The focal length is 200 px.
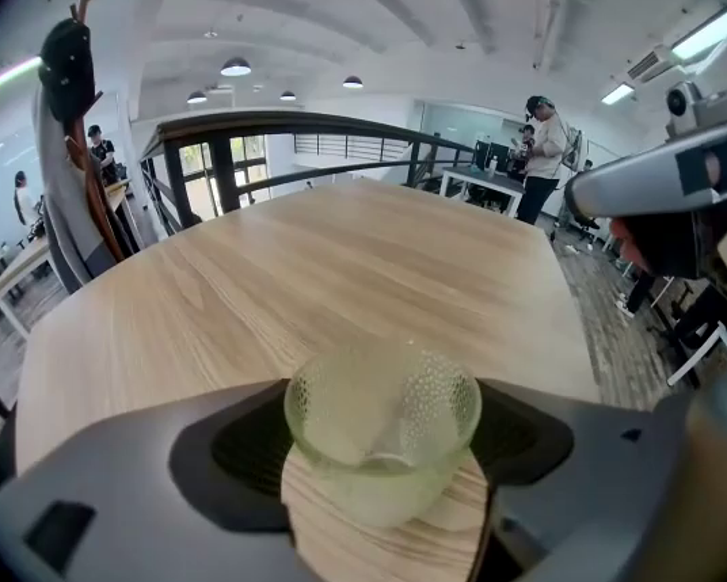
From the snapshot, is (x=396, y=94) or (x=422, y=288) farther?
(x=396, y=94)

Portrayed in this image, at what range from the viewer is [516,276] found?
314 mm

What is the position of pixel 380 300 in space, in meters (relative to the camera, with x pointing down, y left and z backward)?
(0.012, -0.021, -0.253)

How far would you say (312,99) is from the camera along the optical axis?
491.0cm

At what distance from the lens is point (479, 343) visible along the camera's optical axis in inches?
8.01

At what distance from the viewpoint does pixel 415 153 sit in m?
1.343

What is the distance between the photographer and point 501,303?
25.7cm

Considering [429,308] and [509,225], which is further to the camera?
[509,225]

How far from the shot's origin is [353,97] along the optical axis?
453.7cm

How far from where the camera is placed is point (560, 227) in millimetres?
3808

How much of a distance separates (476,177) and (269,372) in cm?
222.7

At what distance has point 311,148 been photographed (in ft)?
19.344

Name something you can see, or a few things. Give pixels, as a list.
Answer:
- pale green dimpled glass cup (381,428)

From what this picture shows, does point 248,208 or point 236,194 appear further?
point 236,194

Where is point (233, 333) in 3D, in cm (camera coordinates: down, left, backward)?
(4.6, 13.9, -19.9)

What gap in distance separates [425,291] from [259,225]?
1.197 feet

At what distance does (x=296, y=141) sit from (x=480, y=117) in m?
5.824

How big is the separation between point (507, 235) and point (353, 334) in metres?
0.512
